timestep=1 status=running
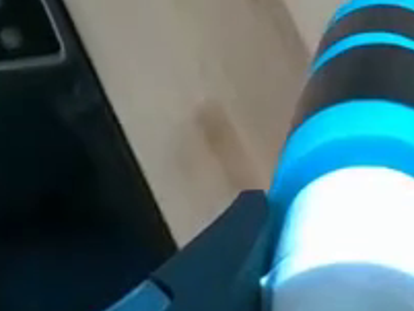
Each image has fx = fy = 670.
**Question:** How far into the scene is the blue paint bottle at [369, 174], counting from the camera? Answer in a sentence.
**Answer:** In this image, the depth of the blue paint bottle at [369, 174] is roughly 0.092 metres.

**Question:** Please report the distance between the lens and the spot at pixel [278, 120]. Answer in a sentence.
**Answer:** The depth at the spot at pixel [278, 120] is 0.240 metres.

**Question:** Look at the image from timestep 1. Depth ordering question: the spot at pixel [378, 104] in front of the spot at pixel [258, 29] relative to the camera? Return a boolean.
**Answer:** true

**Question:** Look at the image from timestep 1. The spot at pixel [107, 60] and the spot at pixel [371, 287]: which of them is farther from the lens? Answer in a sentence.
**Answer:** Of the spot at pixel [107, 60] and the spot at pixel [371, 287], the one sitting further away is the spot at pixel [107, 60].

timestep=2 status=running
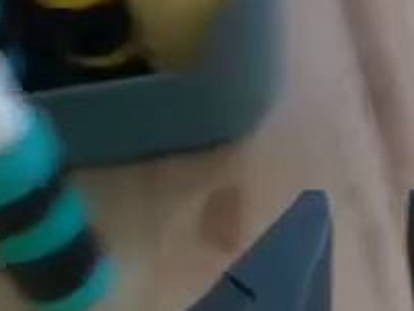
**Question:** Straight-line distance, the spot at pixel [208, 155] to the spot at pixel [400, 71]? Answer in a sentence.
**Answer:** In the real scene, the spot at pixel [208, 155] and the spot at pixel [400, 71] are separated by 0.098 metres, point to point.

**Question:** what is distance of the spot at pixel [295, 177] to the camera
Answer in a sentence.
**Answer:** From where the picture was taken, the spot at pixel [295, 177] is about 0.270 metres away.

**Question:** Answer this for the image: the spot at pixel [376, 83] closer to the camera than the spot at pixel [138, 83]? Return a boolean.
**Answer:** false

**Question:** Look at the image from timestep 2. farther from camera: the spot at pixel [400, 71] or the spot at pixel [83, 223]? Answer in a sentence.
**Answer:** Comparing how far the spot at pixel [400, 71] and the spot at pixel [83, 223] are from the camera, the farther is the spot at pixel [400, 71].

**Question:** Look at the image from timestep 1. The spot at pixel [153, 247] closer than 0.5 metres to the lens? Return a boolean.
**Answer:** true

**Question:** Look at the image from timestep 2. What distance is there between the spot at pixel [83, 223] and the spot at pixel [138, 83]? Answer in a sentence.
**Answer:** The distance separating the spot at pixel [83, 223] and the spot at pixel [138, 83] is roughly 0.055 metres.

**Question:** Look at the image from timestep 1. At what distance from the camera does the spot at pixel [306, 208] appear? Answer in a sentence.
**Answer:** Relative to the camera, the spot at pixel [306, 208] sits at a depth of 0.093 metres.

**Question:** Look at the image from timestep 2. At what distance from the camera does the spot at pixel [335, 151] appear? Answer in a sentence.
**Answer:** The spot at pixel [335, 151] is at a depth of 0.275 metres.

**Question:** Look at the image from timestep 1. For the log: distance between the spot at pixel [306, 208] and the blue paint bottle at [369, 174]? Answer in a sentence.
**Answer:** A string stretched from the spot at pixel [306, 208] to the blue paint bottle at [369, 174] would measure 0.010 metres.

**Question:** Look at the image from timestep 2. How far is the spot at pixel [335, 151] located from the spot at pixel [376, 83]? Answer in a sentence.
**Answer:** A string stretched from the spot at pixel [335, 151] to the spot at pixel [376, 83] would measure 0.045 metres.

